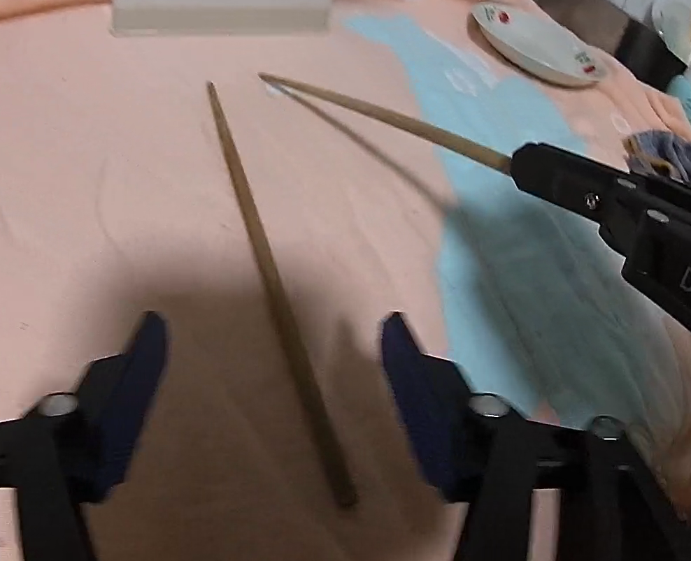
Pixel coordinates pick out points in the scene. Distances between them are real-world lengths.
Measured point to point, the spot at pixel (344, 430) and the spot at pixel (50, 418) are 3.9 in apart.
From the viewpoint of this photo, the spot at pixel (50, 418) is 2.5 in away.
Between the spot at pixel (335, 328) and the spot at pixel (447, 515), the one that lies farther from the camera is the spot at pixel (335, 328).
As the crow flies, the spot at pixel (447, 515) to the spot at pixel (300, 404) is 2.7 in.
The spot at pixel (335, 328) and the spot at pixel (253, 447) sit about 2.2 in from each other.
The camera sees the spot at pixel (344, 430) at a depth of 5.6 in.
